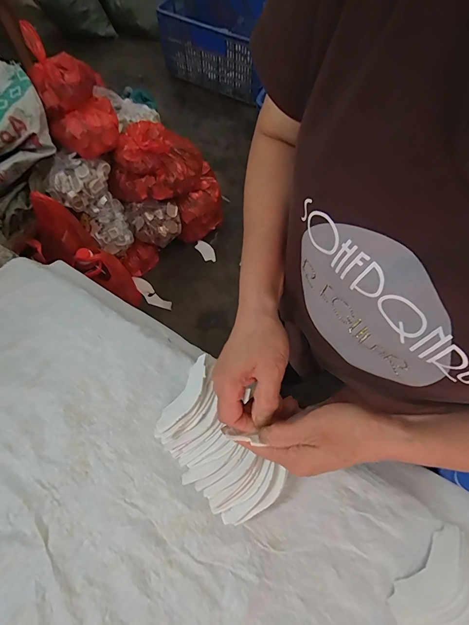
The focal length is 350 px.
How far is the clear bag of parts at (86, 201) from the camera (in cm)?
120.5
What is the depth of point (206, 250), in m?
1.463
